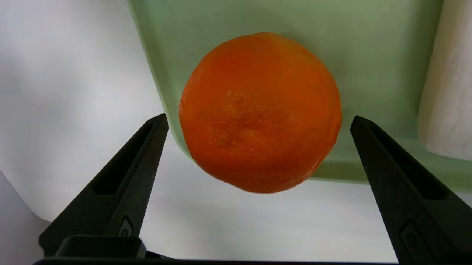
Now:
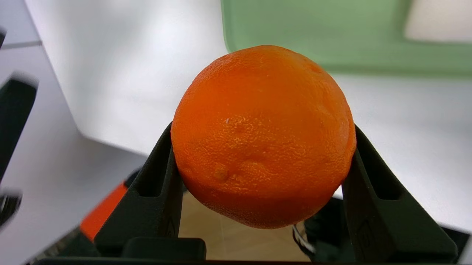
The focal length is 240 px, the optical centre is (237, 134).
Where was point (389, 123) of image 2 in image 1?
hidden
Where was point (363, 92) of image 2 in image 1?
[366, 191]
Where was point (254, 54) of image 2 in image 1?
moved
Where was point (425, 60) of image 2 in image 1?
[447, 159]
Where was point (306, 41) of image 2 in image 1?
hidden
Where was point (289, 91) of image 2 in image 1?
moved
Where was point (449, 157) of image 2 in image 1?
out of view
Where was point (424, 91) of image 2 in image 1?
hidden
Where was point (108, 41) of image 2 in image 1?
[42, 127]
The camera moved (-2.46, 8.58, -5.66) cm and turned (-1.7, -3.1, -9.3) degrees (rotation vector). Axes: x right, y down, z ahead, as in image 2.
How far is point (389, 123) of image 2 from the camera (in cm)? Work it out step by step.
Same point in image 1: hidden, so can't triangulate
Depth by eye ≈ 21.4 cm
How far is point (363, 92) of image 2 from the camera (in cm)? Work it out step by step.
Same point in image 1: (366, 191)
Lens distortion: small
With the camera's turn undone = (366, 191) rotated by (1.7, 3.1, 9.3) degrees = (371, 207)
Parallax in y = 207 - 92 = 115 px
Pixels from centre = 207 - 134 = 73 px
Depth = (focal length * move down - pixels from centre * move ahead) / parallax = (240 * 8.58 - 73 * (-5.66)) / 115 = (2059.2 - (-413.18)) / 115 = 2472.38 / 115 = 21.5 cm
